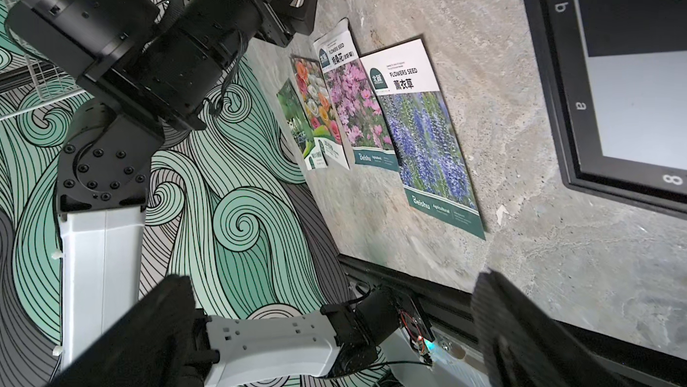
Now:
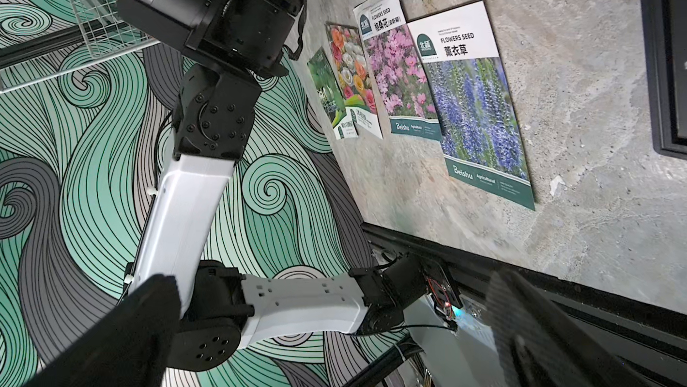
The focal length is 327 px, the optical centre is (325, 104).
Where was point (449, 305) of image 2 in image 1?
[422, 339]
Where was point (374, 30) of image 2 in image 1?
[331, 64]
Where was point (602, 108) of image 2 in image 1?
[529, 140]
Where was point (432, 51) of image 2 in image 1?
[383, 84]
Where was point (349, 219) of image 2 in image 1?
[325, 252]
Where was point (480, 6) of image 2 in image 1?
[419, 43]
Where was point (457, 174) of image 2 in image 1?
[416, 204]
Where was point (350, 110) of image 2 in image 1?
[318, 141]
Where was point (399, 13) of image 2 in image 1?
[351, 48]
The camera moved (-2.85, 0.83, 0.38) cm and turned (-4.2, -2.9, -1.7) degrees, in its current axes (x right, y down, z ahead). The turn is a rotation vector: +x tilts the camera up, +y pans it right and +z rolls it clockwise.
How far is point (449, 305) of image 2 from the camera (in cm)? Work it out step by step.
Same point in image 1: (422, 339)
Lens distortion: small, but non-square pixels can throw off triangulation
Depth: about 48.9 cm
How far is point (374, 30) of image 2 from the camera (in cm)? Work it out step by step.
Same point in image 1: (331, 64)
Lens distortion: small
Corrected for the turn = (331, 64) rotated by (4.2, 2.9, 1.7) degrees = (349, 40)
Parallax in x = 349 - 374 = -25 px
Pixels from centre = 349 - 325 = 24 px
Depth = (focal length * move right - pixels from centre * move ahead) / parallax = (327 * (-2.85) - 24 * 0.38) / (-25) = (-931.95 - 9.12) / (-25) = -941.07 / (-25) = 37.6 cm
